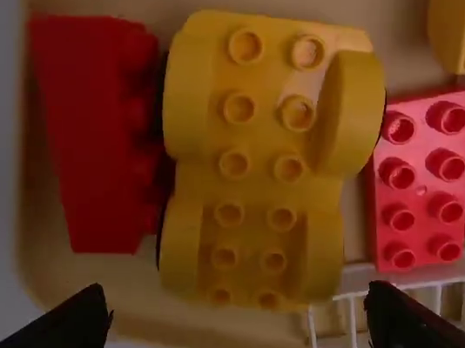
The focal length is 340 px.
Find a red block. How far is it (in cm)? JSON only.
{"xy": [90, 133], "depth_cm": 8.7}
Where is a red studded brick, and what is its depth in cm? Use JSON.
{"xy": [425, 180], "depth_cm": 11.4}
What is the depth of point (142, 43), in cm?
8.8
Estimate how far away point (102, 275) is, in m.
0.142
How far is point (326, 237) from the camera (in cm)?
10.1
